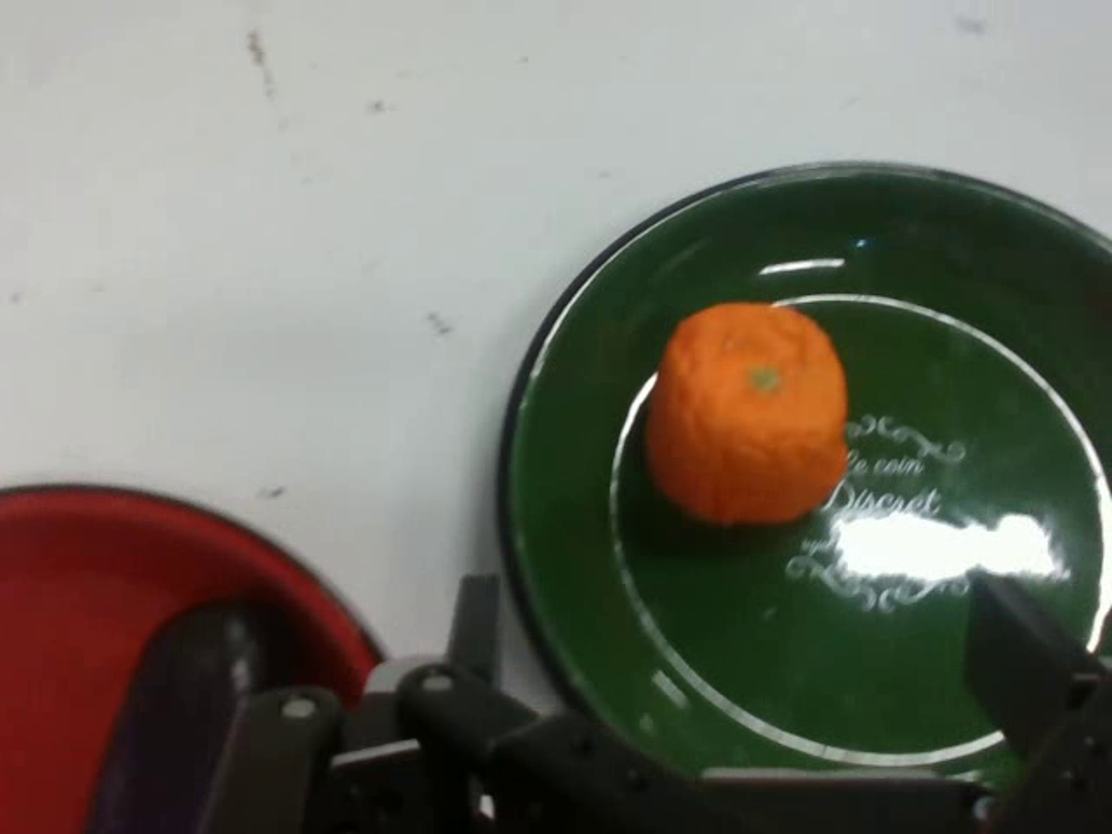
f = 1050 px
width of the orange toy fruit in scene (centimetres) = 6
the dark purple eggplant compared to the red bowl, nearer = dark purple eggplant
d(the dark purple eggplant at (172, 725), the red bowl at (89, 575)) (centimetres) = 7
